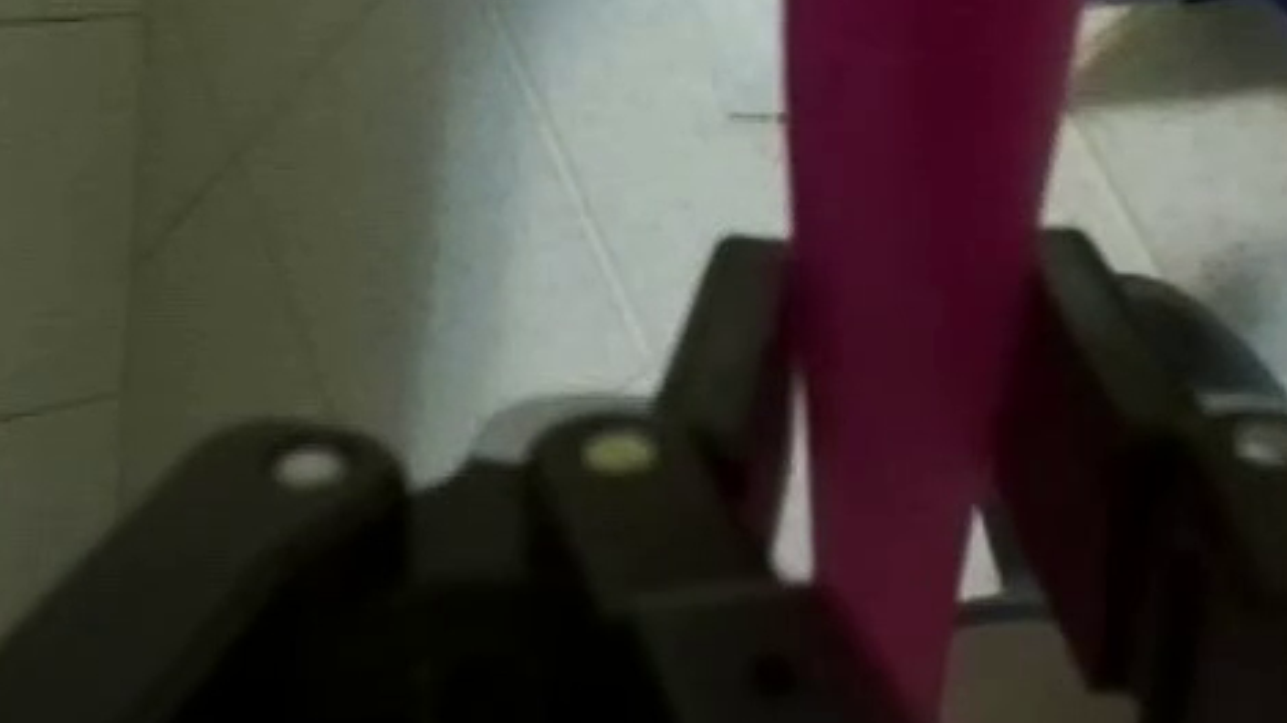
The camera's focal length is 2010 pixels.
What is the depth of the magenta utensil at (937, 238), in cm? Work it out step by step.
True size ≈ 1.9 cm
Endpoints: (788, 211), (1036, 257)
Size in the image = √((1036 - 788)² + (257 - 211)²) = 252 px
Depth = focal length · true size / size in the image = 2010 · 1.9 / 252 = 15.2 cm
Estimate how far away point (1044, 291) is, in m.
0.155
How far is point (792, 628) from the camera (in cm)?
10.1
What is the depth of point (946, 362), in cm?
16.0
